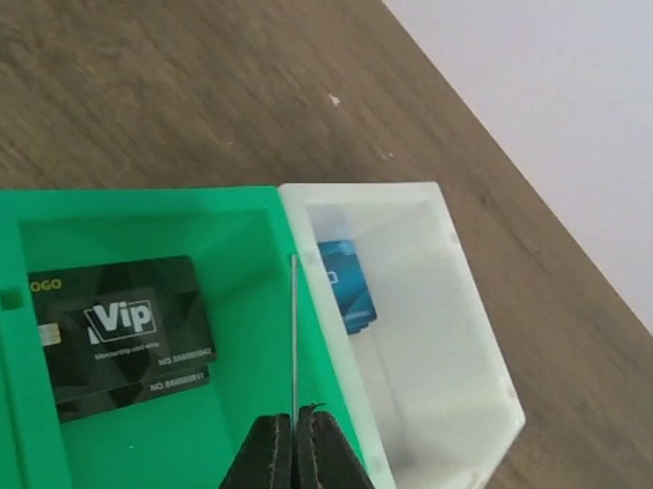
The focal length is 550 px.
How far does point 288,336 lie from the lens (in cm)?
23.5

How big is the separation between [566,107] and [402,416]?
345mm

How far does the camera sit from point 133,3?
12.99 inches

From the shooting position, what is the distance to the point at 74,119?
0.278 metres

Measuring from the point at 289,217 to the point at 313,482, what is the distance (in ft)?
0.591

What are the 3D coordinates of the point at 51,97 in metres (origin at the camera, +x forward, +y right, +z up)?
(0.273, -0.141, 0.075)

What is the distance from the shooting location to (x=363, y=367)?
0.345 m

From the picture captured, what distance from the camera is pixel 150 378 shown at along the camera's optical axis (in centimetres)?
23.7

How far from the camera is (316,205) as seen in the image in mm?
260

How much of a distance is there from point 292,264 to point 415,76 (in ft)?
1.162

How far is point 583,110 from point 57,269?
0.479 metres

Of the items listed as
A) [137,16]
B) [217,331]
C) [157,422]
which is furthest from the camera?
[137,16]

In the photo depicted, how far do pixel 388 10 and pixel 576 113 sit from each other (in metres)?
0.201

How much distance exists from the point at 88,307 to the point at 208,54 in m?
0.198

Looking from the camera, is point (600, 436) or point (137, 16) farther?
point (600, 436)

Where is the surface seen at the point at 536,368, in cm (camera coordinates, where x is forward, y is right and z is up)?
(47.6, 17.7, -10.5)

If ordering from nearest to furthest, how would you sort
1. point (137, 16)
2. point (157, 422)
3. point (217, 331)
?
point (157, 422) → point (217, 331) → point (137, 16)

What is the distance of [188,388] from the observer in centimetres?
24.8

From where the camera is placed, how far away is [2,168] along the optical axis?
245 mm

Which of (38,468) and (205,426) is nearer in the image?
(38,468)

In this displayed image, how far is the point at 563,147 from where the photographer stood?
0.554 m

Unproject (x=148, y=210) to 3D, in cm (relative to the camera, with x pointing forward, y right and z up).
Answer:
(19.8, -6.5, 1.2)

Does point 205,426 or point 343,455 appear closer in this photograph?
point 343,455
